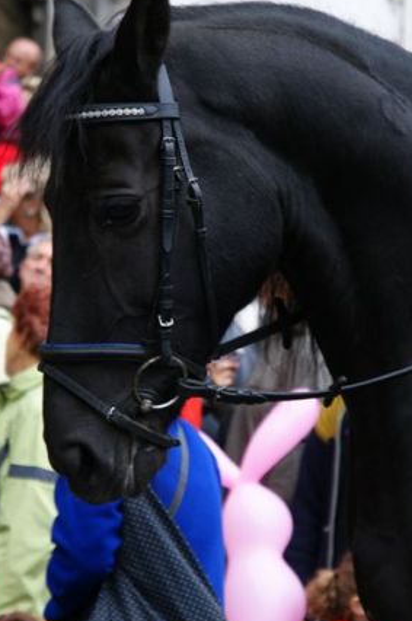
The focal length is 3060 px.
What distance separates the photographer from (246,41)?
6.67 metres

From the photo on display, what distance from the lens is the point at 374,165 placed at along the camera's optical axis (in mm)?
6640

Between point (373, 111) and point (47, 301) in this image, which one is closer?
point (373, 111)

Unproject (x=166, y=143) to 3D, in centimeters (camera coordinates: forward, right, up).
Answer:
(641, -8, 35)

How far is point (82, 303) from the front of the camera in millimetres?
6469

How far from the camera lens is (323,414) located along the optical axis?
10918 millimetres

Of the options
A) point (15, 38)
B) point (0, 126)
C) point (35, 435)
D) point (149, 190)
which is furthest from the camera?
point (15, 38)

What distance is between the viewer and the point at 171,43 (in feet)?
21.7

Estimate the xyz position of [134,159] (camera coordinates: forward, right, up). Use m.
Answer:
(6.47, -0.15, 0.32)

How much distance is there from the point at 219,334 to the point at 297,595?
3933 millimetres

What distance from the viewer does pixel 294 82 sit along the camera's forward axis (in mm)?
6612

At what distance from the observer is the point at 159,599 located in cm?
880

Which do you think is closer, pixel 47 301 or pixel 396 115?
pixel 396 115

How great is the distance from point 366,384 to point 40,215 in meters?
9.16

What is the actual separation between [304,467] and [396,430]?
14.8 feet

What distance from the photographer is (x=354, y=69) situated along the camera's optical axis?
6708mm

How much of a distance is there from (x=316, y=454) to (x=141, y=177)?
4.70 metres

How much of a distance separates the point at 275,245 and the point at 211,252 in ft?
0.64

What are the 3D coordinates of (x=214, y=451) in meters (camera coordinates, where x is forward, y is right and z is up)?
(11.02, 0.03, -0.51)

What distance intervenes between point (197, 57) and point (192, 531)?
2.80 m

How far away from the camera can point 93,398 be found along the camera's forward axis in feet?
21.0

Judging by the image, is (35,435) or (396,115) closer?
(396,115)

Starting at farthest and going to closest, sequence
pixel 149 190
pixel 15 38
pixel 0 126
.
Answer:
pixel 15 38, pixel 0 126, pixel 149 190
